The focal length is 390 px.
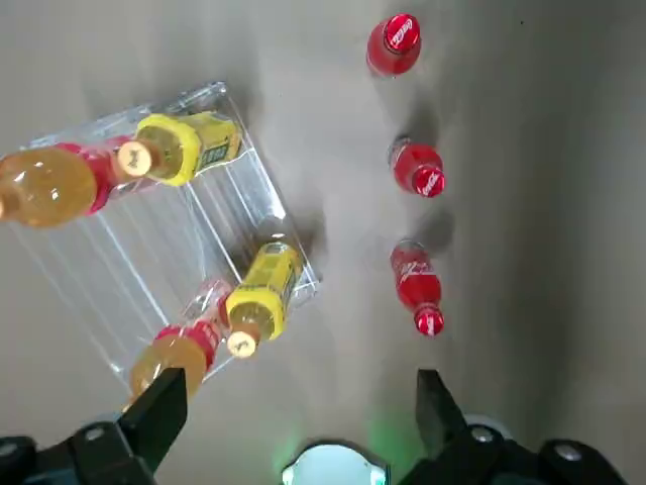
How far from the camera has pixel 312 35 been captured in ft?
1.57

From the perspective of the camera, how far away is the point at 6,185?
0.920 ft

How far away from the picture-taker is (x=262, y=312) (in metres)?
0.41

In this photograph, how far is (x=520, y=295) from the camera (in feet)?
1.88

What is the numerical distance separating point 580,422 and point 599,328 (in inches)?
7.08

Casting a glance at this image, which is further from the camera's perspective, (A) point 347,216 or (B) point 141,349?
(B) point 141,349

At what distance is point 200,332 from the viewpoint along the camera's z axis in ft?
1.34

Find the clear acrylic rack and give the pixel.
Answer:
(151,237)

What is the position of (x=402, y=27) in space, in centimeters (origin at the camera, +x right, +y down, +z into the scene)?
(6.2, -17.5, 31.0)

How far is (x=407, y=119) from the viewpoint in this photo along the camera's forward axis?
1.652ft

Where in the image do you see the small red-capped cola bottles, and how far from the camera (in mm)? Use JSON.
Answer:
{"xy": [416, 279], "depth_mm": 453}

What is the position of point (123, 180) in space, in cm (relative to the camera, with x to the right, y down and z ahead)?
(-19.3, -6.5, 37.4)

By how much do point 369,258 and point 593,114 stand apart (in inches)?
13.22

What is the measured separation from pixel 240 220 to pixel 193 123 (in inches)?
7.67

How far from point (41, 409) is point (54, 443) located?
8.2cm

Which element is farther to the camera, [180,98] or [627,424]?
[627,424]

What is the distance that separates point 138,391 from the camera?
357mm

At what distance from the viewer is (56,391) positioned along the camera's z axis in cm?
71.8

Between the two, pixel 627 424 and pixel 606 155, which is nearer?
pixel 606 155
